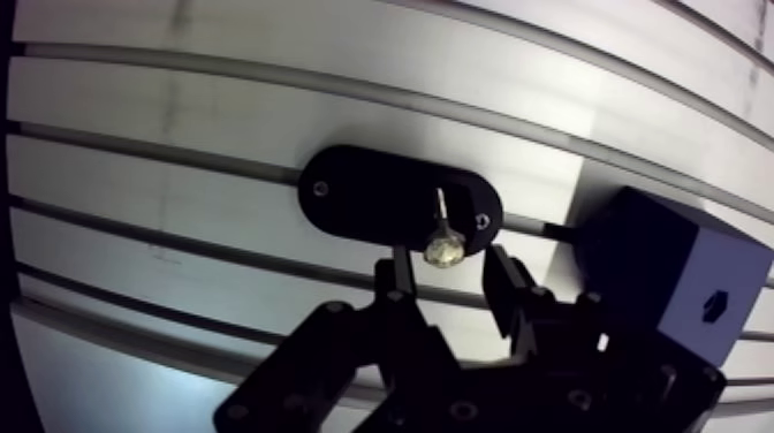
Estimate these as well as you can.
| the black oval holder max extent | 10.5 centimetres |
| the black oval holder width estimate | 4.4 centimetres |
